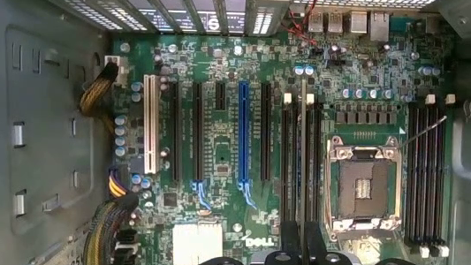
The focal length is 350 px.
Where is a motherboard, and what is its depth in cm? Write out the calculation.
Location: (245, 135)
Edge pixels: (114, 160), (448, 142)
Size in the image = √((448 − 114)² + (160 − 142)²) = 334 px
Physical size ≈ 31.9 cm
Depth = focal length × physical size / size in the image = 350 × 31.9 / 334 = 33.4 cm
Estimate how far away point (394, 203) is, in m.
0.340
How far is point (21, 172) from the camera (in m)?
0.192
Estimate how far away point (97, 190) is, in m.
0.295
